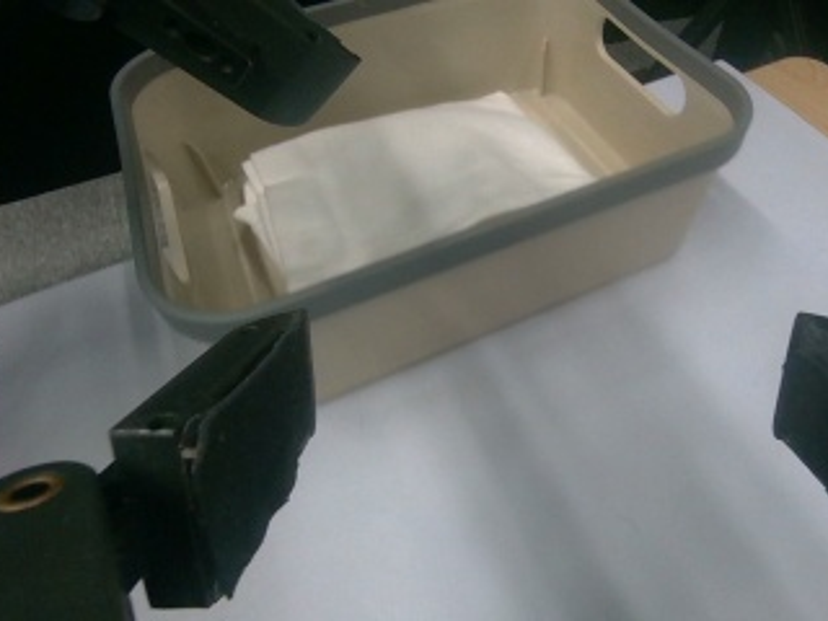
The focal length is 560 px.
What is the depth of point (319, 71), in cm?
11.4
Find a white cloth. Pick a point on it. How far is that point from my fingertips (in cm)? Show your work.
Where the fingertips would meet: pixel (532, 342), depth ≈ 11.2 cm
White cloth: pixel (376, 185), depth ≈ 30.8 cm
Ahead = object depth - fingertip depth = 30.8 - 11.2 = 19.6 cm
Right of the fingertips ≈ -7.0 cm
Down from the fingertips ≈ -7.5 cm
Distance = √(ahead² + right² + down²) = √(19.6² + (-7.0)² + (-7.5)²) = 22.1 cm
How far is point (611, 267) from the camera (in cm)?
28.9
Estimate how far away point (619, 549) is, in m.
0.227
